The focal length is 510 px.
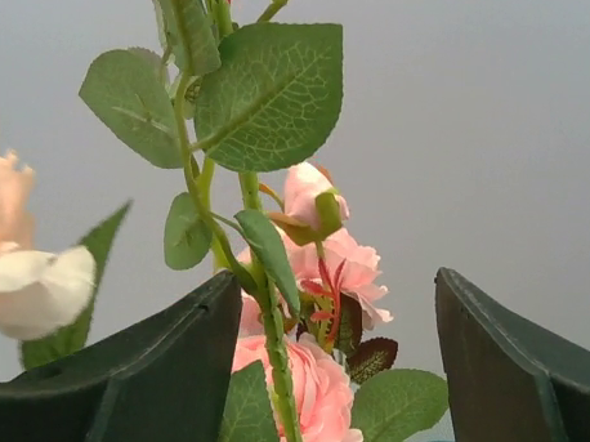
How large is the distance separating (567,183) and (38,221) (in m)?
0.559

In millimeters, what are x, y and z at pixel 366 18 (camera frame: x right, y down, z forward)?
(65, -184, 453)

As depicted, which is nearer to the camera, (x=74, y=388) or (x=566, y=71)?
(x=74, y=388)

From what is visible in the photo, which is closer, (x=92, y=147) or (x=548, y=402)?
(x=548, y=402)

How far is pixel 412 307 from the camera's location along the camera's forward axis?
54.6 cm

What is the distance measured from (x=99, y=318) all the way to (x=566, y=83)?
0.558 m

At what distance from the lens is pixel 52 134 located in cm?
54.1

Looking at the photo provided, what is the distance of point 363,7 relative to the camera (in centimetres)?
44.9

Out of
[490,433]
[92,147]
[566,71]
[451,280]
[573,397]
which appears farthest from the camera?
[92,147]

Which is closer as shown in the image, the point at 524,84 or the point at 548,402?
the point at 548,402

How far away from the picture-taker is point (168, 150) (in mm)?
127

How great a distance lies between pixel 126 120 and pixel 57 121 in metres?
0.461

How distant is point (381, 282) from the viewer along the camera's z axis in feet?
1.775

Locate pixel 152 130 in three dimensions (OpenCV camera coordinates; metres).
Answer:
(-0.034, -0.022, 0.126)

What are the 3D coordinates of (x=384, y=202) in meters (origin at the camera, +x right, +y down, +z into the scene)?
(0.092, -0.018, 0.512)

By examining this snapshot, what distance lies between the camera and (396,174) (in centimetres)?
50.0

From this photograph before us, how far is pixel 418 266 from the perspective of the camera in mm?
529

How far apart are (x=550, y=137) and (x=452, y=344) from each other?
41.0 cm

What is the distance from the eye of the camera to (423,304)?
0.543m

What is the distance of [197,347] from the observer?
10.7 centimetres

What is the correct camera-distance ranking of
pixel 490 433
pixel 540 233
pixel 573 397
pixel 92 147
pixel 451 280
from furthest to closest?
pixel 92 147 → pixel 540 233 → pixel 451 280 → pixel 490 433 → pixel 573 397

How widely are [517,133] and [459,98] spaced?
6.6 centimetres

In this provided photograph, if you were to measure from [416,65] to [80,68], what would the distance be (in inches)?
12.84
